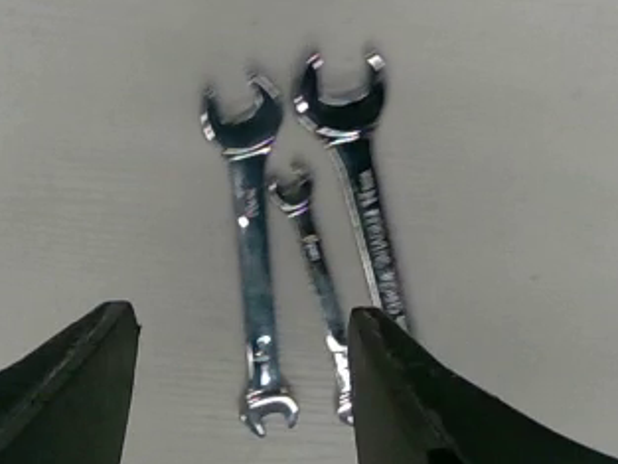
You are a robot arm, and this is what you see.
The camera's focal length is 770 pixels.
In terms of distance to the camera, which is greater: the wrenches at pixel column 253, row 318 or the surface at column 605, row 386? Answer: surface at column 605, row 386
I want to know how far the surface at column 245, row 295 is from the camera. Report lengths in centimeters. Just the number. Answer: 25.8
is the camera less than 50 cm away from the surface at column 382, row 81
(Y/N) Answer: Y
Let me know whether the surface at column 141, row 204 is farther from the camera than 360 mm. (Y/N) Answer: N
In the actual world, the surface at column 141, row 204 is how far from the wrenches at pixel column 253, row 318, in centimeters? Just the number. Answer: 5.7
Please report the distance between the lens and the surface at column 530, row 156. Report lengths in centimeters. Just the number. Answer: 25.7
